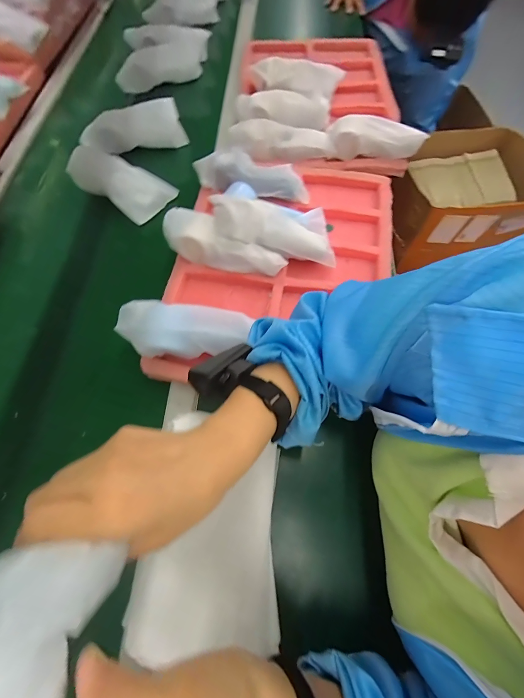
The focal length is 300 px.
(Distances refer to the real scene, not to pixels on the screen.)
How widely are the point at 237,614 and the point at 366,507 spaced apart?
0.20 m

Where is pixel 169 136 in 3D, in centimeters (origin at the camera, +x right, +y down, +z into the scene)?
(-19.0, -43.5, 61.2)

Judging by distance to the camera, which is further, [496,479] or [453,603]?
[453,603]

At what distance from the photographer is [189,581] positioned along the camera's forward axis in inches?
12.01

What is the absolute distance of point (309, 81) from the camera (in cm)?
62.0

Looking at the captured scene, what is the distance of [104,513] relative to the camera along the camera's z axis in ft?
0.54

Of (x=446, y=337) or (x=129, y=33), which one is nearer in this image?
(x=446, y=337)

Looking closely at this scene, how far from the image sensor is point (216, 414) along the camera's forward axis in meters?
0.25

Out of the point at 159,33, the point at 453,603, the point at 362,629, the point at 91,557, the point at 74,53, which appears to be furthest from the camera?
the point at 74,53

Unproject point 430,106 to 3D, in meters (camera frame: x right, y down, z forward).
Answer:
(0.549, -0.790, 0.973)

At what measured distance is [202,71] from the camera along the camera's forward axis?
0.73 metres

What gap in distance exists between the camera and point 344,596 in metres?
0.35

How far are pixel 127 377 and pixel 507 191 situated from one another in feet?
4.06

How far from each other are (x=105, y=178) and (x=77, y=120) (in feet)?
1.80

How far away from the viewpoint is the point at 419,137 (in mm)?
538

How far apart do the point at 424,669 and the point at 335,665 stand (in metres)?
0.07

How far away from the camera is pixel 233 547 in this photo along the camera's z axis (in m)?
0.33

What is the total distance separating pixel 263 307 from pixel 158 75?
2.118 feet

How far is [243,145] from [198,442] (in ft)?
1.85

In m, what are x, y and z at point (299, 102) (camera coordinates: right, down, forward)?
(0.072, -0.477, 0.578)

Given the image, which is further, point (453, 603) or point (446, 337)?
point (453, 603)

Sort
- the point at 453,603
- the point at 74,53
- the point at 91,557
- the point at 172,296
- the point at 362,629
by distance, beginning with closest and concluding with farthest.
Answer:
the point at 91,557
the point at 453,603
the point at 362,629
the point at 172,296
the point at 74,53

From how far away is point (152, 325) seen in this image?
0.37 meters
